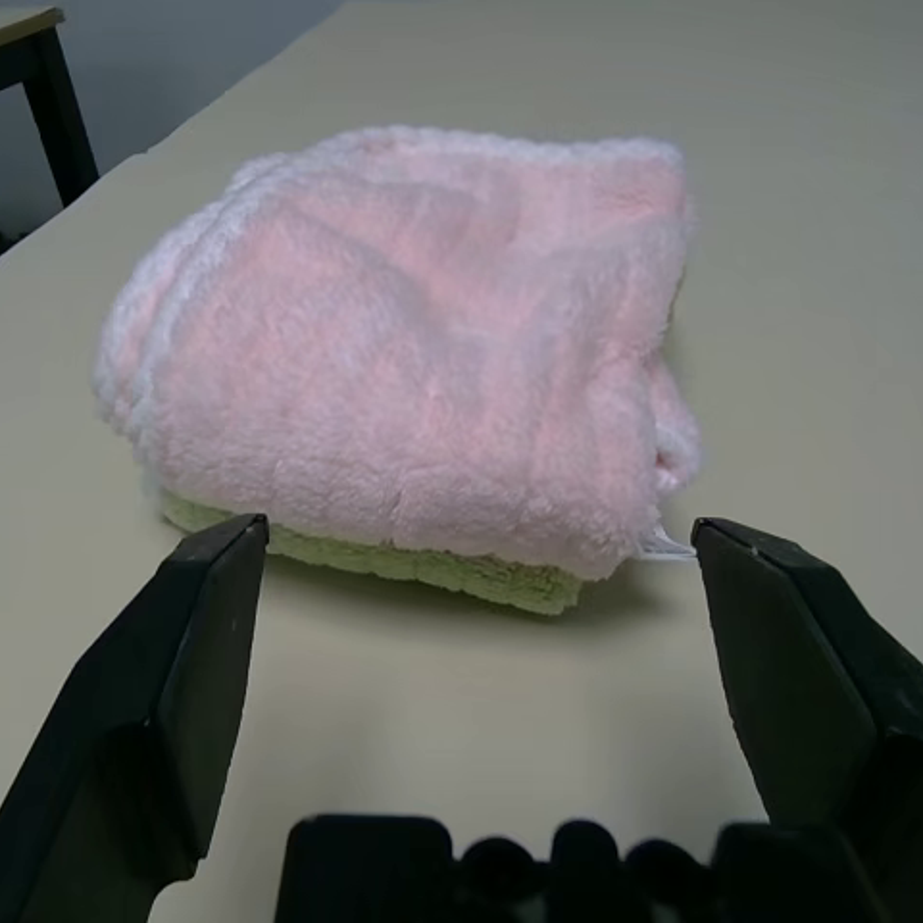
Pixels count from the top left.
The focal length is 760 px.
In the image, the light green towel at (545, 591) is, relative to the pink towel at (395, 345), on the right.
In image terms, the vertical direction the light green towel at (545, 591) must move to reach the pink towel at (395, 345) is up.
